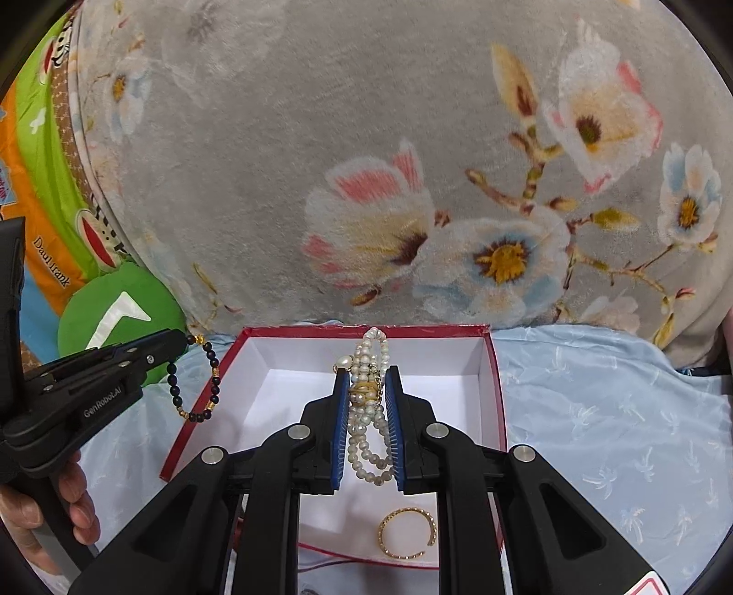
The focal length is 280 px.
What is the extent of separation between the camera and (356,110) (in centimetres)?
23.0

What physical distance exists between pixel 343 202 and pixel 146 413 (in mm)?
512

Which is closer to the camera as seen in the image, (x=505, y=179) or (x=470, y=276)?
(x=505, y=179)

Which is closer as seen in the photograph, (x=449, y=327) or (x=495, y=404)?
(x=495, y=404)

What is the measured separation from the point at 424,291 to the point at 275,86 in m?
0.321

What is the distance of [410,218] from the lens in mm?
311

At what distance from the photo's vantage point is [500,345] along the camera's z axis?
365mm

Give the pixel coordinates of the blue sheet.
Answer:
(618, 412)

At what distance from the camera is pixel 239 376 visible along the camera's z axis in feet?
1.181

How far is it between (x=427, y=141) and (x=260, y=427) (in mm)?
401

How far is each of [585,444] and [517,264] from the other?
0.244 metres

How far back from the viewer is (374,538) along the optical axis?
213mm

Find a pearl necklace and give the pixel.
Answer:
(363,412)

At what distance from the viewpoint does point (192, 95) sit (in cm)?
22.8

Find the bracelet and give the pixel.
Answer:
(195, 380)

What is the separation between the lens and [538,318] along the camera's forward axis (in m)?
0.377

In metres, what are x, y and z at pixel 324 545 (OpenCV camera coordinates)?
(-0.045, 0.242, 0.212)

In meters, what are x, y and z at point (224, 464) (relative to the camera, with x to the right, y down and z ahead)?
(-0.037, 0.040, 0.058)

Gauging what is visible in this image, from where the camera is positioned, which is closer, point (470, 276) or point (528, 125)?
point (528, 125)

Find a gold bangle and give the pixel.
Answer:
[407,533]

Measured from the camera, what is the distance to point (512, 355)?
348mm
